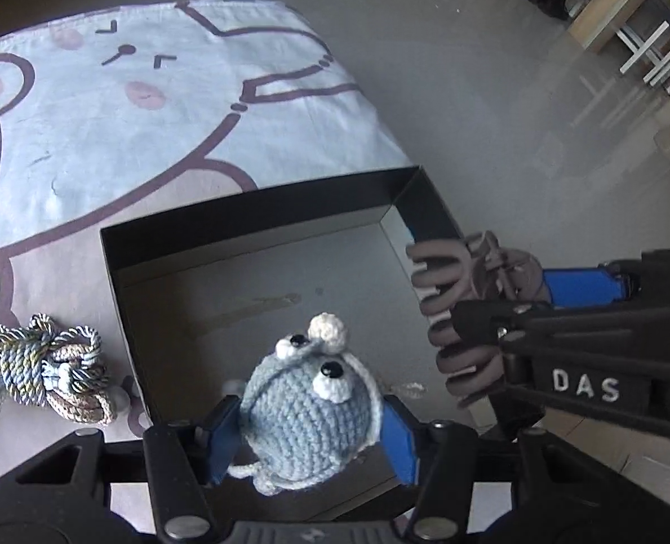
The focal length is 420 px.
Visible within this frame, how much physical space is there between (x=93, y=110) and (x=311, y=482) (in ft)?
1.071

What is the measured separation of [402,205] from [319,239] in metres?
0.063

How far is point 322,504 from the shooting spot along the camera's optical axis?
216 mm

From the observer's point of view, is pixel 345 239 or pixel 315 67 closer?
pixel 345 239

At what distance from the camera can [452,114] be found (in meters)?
0.724

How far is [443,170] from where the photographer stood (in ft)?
2.095

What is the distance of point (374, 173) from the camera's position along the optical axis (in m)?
0.248

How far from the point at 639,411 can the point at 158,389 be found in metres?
0.225

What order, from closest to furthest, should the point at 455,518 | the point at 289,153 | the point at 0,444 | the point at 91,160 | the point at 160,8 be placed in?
1. the point at 455,518
2. the point at 0,444
3. the point at 91,160
4. the point at 289,153
5. the point at 160,8

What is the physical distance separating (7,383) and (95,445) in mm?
148

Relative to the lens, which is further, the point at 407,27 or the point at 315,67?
the point at 407,27

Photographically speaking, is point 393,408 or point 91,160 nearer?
point 393,408

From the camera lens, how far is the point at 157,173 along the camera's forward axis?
11.07 inches

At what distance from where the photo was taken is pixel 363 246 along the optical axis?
11.95 inches

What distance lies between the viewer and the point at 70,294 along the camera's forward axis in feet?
0.737

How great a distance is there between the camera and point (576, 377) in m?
0.093

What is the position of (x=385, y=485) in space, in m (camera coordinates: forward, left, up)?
(0.233, -0.032, -0.130)

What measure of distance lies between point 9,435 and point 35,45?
1.212ft

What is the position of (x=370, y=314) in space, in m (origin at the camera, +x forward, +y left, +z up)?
(0.281, -0.024, -0.028)

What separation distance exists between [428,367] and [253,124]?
234 millimetres

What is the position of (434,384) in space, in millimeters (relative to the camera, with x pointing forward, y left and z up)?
(273, -68, -75)

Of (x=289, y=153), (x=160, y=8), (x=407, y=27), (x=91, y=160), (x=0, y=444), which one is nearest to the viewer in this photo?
(x=0, y=444)

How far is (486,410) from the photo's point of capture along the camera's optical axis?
252mm
